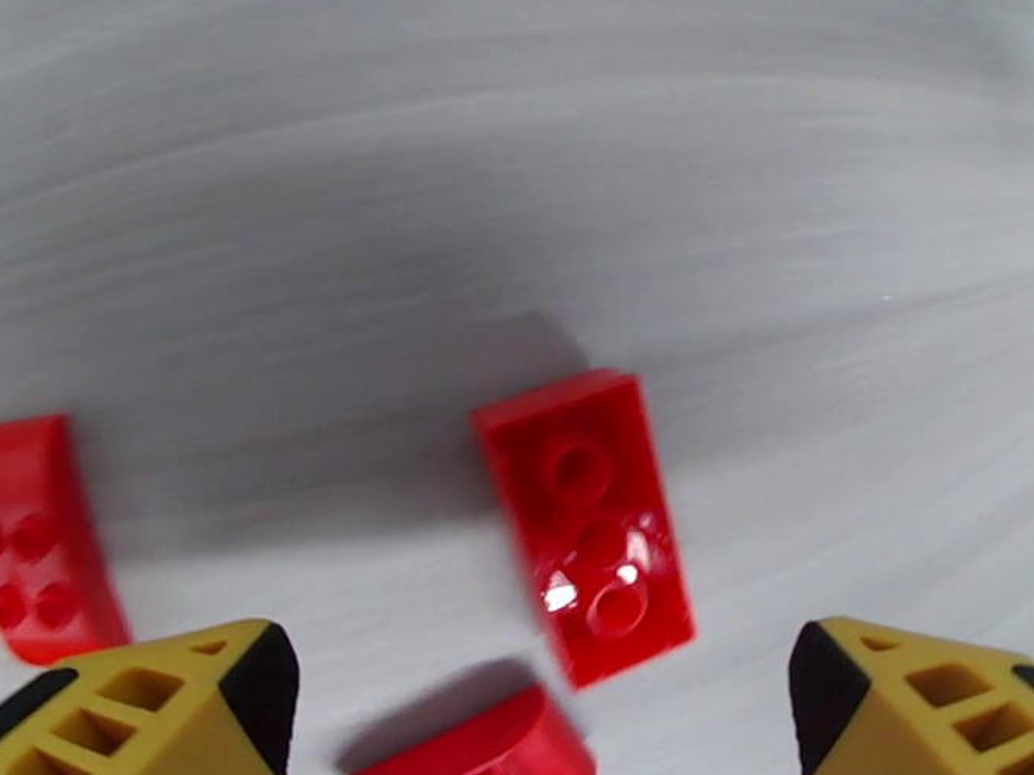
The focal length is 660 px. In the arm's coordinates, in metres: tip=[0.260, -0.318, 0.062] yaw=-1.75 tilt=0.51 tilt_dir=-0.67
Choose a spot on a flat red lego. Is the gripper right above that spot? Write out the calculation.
Flat red lego: at (583, 522)
Where the gripper would land: (468, 567)
Gap right in the image: about 0.019 m
Gap up in the image: about 0.016 m
Image right, in the arm's axes = (cos(yaw), sin(yaw)) = (cos(-1.75), sin(-1.75)) = (-0.178, -0.984)
Image up, in the arm's axes = (-sin(yaw), cos(yaw)) = (0.984, -0.178)
Move = gap right * image right + gap up * image up = 0.019 * (-0.178, -0.984) + 0.016 * (0.984, -0.178) = (0.012, -0.022) m
New position = tip + move = (0.260, -0.318) + (0.012, -0.022) = (0.272, -0.340) m
Distance to move = sqrt(0.012^2 + (-0.022)^2) = 0.025 m
Lined up (within 0.02 m)? 0.025 >= 0.02, so no
